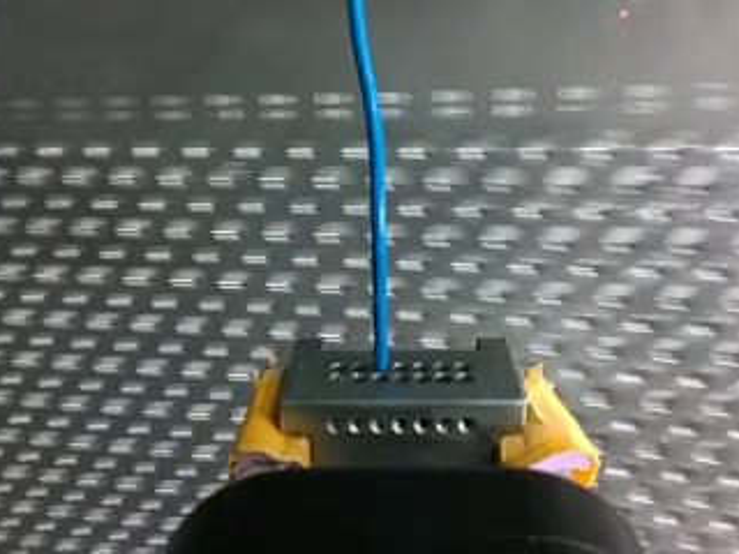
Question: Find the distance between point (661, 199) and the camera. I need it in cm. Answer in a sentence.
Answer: The camera sees point (661, 199) at a depth of 22.2cm.

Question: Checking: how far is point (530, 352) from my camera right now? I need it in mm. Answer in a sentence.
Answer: Point (530, 352) has a depth from the camera of 250mm.

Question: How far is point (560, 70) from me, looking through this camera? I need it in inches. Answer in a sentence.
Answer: Point (560, 70) appears at a camera distance of 8.5in.

